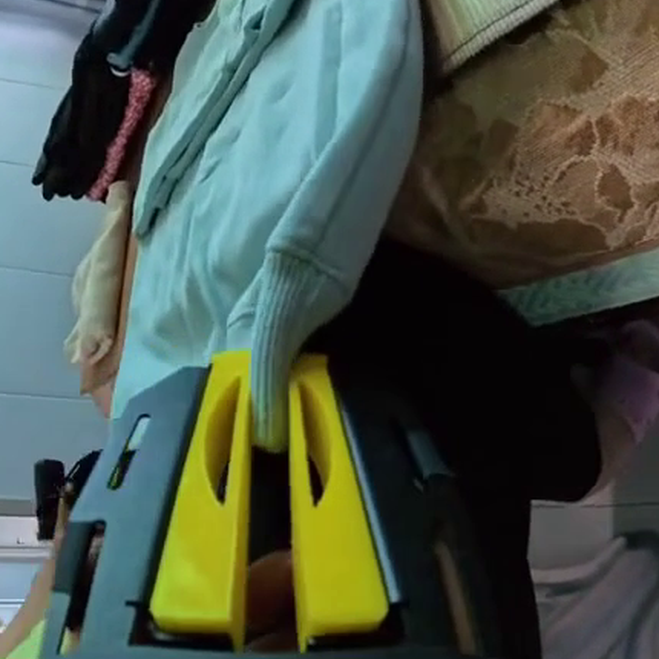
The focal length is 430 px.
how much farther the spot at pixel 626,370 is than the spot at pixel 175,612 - 37.2 cm
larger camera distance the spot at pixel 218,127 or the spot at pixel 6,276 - the spot at pixel 6,276
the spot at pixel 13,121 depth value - 143.1 cm
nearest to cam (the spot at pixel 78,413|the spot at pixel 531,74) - the spot at pixel 531,74
